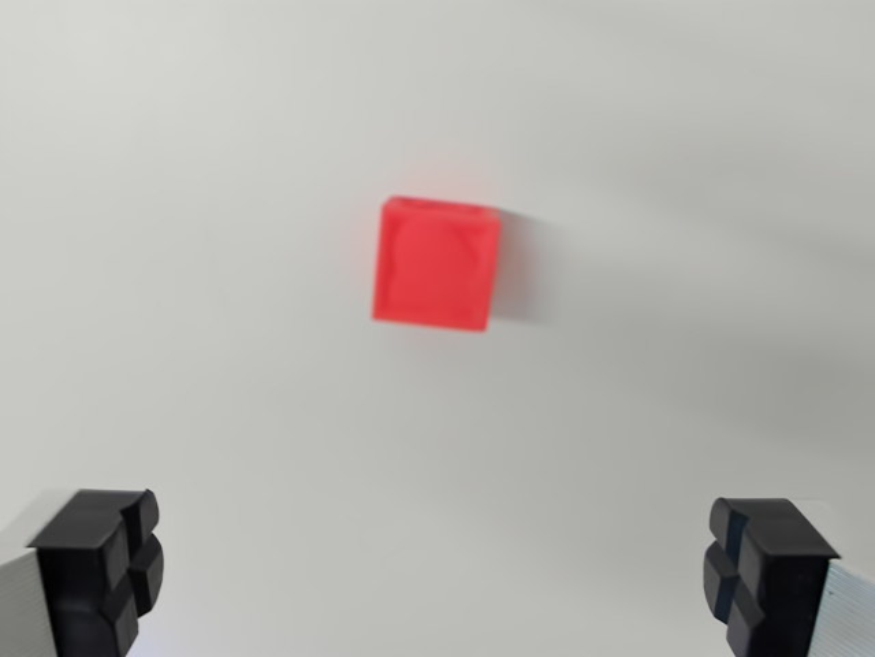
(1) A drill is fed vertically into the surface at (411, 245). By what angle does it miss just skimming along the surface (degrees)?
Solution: 86
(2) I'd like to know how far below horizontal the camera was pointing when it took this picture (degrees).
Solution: 74
